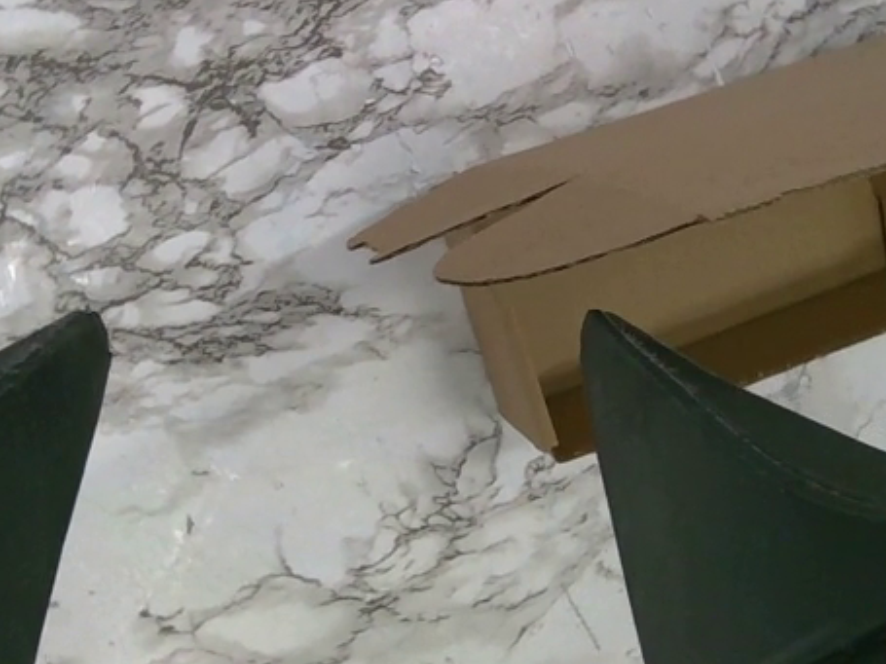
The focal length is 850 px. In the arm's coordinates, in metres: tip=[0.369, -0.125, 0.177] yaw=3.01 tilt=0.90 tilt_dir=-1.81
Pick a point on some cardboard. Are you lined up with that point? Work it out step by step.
Cardboard: at (795, 267)
Going straight down, the gripper lands at: (295, 285)
Gap right in the picture ~ 0.198 m
Gap up in the picture ~ 0.005 m
Picture right, in the arm's axes = (cos(yaw), sin(yaw)) = (cos(3.01), sin(3.01)) = (-0.991, 0.131)
Picture up, in the arm's axes = (-sin(yaw), cos(yaw)) = (-0.131, -0.991)
Move = gap right * picture right + gap up * picture up = 0.198 * (-0.991, 0.131) + 0.005 * (-0.131, -0.991) = (-0.197, 0.021) m
New position = tip + move = (0.369, -0.125) + (-0.197, 0.021) = (0.172, -0.104) m
Distance to move = sqrt((-0.197)**2 + 0.021**2) = 0.198 m
Lined up (within 0.02 m)? 0.198 >= 0.02, so no
